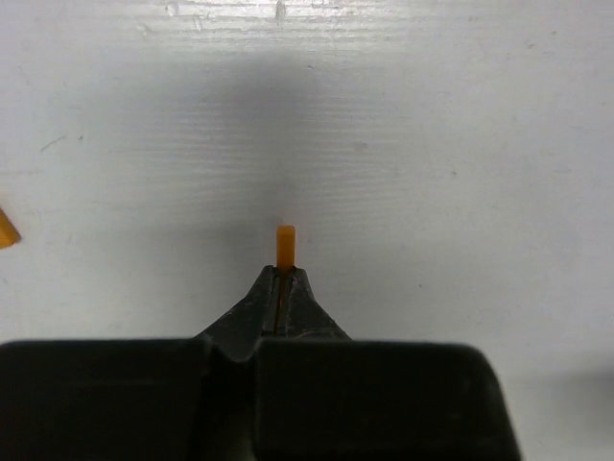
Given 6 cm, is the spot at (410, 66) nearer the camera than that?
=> nope
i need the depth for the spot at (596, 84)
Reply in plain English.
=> Around 14.0 cm.
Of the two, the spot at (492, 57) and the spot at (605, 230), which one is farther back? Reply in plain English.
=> My answer is the spot at (605, 230).
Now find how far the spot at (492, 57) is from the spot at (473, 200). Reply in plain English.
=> Around 5.5 cm, point to point.
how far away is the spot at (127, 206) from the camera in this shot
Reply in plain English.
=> It's roughly 14.6 cm from the lens.
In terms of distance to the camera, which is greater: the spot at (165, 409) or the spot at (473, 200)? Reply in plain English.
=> The farther one is the spot at (473, 200).
